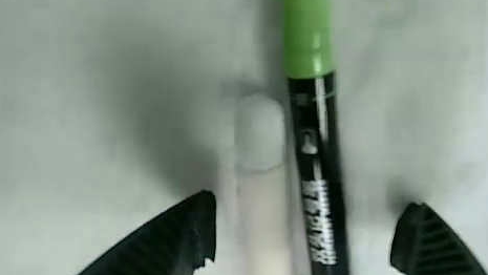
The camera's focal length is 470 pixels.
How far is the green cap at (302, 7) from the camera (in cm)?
10.7
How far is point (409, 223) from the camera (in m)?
0.121
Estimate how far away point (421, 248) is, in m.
0.107
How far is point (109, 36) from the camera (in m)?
0.121
